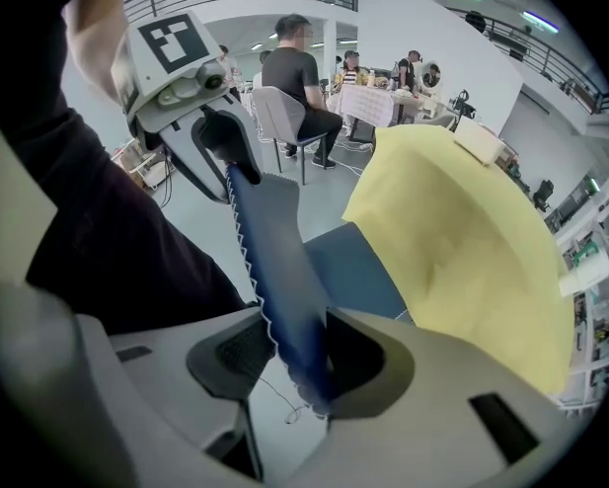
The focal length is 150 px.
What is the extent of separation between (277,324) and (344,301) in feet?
1.43

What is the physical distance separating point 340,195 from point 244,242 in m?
1.36

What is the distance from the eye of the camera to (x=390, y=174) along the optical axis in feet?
1.49

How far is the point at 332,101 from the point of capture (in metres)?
1.50

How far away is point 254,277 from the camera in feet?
0.32

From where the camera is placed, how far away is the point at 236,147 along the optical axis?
0.15 meters

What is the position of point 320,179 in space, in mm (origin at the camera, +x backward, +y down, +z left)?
(-1445, -666, -164)

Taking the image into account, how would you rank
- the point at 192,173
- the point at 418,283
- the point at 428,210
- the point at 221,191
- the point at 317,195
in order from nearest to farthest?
the point at 192,173, the point at 221,191, the point at 428,210, the point at 418,283, the point at 317,195

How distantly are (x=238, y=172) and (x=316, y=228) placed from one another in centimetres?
103.8

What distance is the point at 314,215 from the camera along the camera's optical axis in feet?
4.06

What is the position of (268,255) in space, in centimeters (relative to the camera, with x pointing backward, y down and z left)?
(-10.8, 0.9, 2.6)

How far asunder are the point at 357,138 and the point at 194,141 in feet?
7.80

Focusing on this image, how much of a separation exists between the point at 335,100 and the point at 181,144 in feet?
7.60

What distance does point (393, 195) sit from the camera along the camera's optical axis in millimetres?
472

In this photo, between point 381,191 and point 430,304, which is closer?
point 430,304

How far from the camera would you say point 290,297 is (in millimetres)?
101

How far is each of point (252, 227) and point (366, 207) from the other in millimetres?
587

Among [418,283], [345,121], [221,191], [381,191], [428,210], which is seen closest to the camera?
[221,191]

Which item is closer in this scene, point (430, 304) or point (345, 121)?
point (430, 304)

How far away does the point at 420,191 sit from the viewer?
0.37 m

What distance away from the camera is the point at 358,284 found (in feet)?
1.62

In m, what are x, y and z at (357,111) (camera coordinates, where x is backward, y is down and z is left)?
(-1.261, -1.485, -0.609)

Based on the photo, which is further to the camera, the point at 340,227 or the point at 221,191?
the point at 340,227
